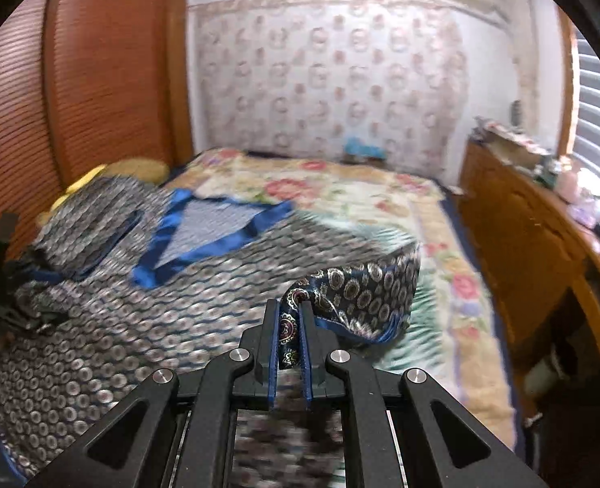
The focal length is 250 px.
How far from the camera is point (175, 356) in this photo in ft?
0.649

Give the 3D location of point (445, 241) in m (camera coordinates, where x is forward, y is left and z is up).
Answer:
(0.832, -0.552, 0.010)

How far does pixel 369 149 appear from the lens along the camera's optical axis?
1.827 m

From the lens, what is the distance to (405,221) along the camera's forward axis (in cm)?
93.2

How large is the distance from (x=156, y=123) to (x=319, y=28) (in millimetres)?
1423

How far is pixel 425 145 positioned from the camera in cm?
173.2

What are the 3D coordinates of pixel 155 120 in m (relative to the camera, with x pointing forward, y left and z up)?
(1.070, 0.780, 0.676)

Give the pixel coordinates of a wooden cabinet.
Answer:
(528, 233)

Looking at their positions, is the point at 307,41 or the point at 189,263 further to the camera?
the point at 307,41

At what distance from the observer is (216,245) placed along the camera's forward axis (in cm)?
33.1

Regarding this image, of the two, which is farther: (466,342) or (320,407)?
(466,342)

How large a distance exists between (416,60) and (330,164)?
1.188 m

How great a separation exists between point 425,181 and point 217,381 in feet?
4.859

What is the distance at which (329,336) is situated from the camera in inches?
3.76

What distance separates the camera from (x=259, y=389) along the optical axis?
0.209 feet

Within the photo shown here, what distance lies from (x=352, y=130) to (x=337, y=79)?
441 millimetres

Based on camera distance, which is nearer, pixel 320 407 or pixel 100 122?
pixel 320 407

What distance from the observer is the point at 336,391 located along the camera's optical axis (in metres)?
0.065

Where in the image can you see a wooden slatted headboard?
(91,75)

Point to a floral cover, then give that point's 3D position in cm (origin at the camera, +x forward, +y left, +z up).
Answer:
[375, 200], at (106.5, -33.5, 19.2)
